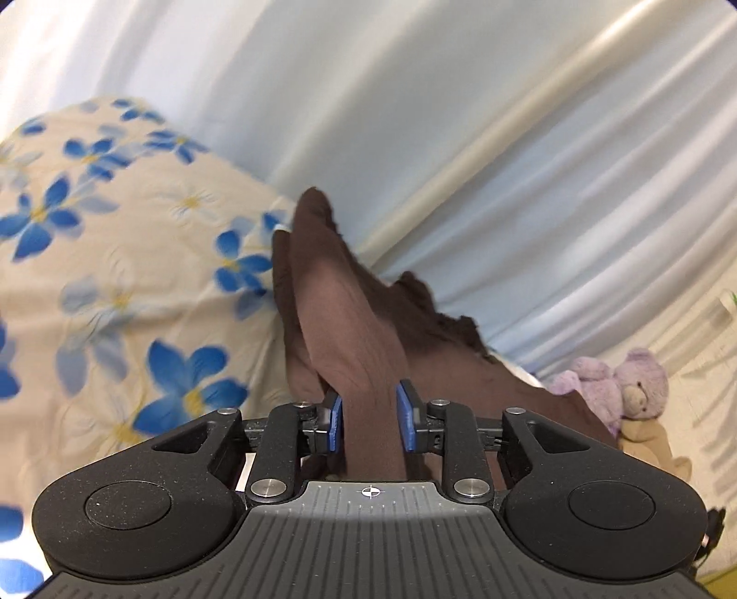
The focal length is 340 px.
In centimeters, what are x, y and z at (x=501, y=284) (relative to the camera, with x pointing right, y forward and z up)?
(31.1, 74.4, 5.3)

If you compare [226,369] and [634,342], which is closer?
[226,369]

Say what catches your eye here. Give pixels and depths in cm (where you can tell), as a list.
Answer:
- floral bedsheet (138, 258): 27.5 cm
- brown garment (350, 323)

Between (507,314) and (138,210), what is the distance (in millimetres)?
790

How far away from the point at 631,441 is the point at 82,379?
104.6 cm

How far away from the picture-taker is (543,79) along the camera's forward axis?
1.345 ft

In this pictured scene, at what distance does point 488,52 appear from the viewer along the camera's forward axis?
0.413m

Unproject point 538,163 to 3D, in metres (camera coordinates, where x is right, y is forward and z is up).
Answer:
(0.320, 0.539, 0.266)

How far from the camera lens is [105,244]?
0.253m

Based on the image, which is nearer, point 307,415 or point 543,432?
point 543,432

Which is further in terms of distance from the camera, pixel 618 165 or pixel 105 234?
pixel 618 165

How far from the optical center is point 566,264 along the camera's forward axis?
0.680 meters

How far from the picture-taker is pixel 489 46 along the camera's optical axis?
0.404m

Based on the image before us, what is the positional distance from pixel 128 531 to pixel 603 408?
0.954 metres

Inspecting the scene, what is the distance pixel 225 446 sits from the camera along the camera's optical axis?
0.077 metres

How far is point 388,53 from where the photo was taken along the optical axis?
1.420 ft

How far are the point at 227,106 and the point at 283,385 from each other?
0.490 m

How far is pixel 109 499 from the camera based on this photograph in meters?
0.046
